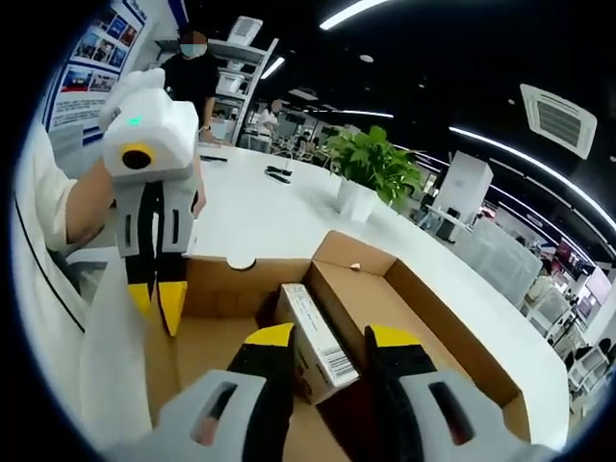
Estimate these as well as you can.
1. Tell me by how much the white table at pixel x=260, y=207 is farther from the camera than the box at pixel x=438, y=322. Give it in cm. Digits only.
29.8
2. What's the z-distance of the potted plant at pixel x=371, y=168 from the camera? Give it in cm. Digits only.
60.1
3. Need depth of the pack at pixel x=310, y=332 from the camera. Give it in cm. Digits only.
15.9
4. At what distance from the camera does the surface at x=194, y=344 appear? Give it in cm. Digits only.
15.5
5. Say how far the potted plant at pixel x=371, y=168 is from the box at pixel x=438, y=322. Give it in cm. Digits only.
49.7
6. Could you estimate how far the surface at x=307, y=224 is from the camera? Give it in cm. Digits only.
53.6
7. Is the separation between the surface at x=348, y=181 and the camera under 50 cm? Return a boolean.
False
